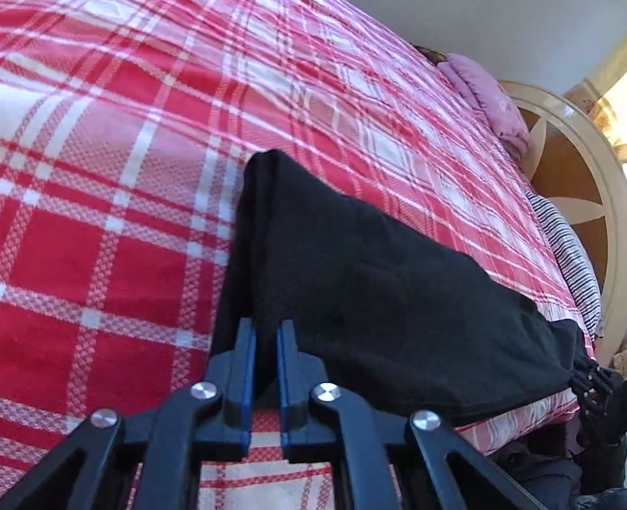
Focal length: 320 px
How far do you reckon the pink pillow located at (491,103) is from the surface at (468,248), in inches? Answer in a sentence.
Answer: Between the pink pillow located at (491,103) and the surface at (468,248), the distance is 50.3 inches.
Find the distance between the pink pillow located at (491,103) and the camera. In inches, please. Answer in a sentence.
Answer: Measured from the camera, the pink pillow located at (491,103) is 48.7 inches away.
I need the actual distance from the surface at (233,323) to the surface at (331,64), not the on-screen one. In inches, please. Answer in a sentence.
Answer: Taking depth into account, the surface at (233,323) and the surface at (331,64) are 16.6 inches apart.
